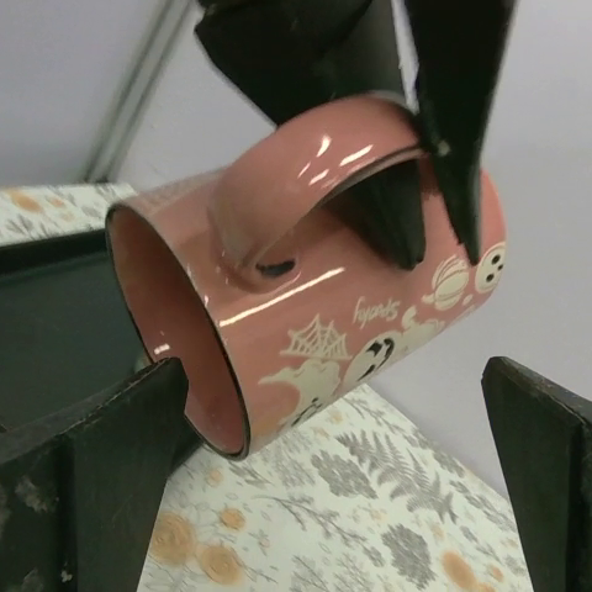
Answer with one object name: which is farther from the gripper's fingertips, the mug near 267,296 or the handle near 350,136? -> the handle
In this image, would the mug near 267,296 be right or left of the tray near 9,317? -> right
With respect to the camera, is the mug near 267,296 moved farther or closer when it's brought to the tray near 9,317? -> farther
To bring the handle near 350,136 over to the tray near 9,317, does the robot need to move it down or up in the image? -> down
